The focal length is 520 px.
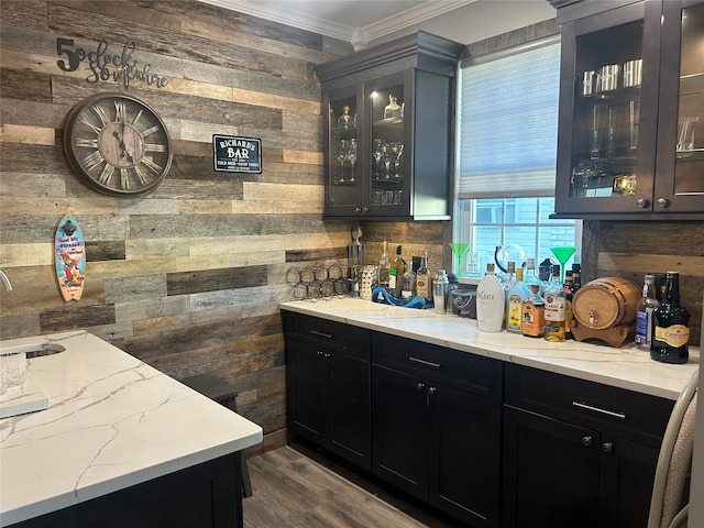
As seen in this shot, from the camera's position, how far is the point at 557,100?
8.53ft

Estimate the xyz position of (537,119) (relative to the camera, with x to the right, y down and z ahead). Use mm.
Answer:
(953, -744, 2688)

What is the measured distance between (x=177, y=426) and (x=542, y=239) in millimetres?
2067

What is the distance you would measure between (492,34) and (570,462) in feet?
7.11

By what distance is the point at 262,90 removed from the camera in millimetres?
3127

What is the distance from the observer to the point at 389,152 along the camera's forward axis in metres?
3.04

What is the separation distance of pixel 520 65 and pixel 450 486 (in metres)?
2.13

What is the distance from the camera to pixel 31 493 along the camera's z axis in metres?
1.06

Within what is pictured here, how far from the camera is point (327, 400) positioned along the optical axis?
3.03 m

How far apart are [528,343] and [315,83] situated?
2.15 metres

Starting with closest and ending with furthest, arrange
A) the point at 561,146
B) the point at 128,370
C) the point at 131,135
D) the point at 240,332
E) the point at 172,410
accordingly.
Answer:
1. the point at 172,410
2. the point at 128,370
3. the point at 561,146
4. the point at 131,135
5. the point at 240,332

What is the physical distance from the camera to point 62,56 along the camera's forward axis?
2.41m

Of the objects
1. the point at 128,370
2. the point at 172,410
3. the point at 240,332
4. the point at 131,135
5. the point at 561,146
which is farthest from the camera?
the point at 240,332

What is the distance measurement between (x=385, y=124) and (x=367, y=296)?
3.52 ft

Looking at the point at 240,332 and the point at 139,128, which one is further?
the point at 240,332

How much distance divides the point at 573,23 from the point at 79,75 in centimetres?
222

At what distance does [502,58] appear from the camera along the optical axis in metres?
2.81

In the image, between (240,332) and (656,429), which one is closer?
(656,429)

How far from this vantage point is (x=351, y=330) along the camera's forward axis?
2.80 m

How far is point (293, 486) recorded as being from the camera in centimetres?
285

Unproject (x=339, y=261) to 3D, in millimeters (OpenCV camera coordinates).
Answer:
(-87, -19, 3596)

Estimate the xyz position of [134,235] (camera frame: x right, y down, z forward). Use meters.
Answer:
(-1.12, -0.14, 2.69)
